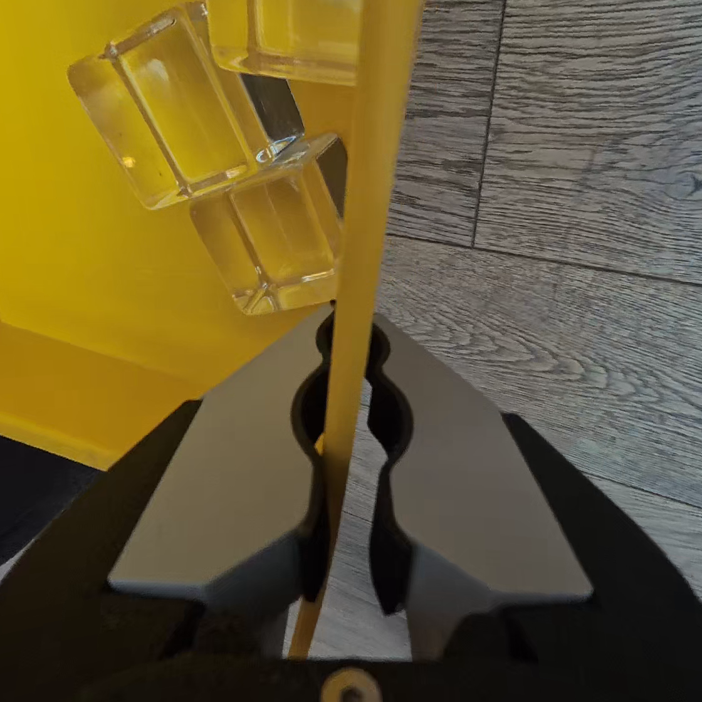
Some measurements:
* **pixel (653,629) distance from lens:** 5.9 cm
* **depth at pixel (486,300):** 35.4 cm
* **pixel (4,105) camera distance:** 18.5 cm
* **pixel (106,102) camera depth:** 14.5 cm
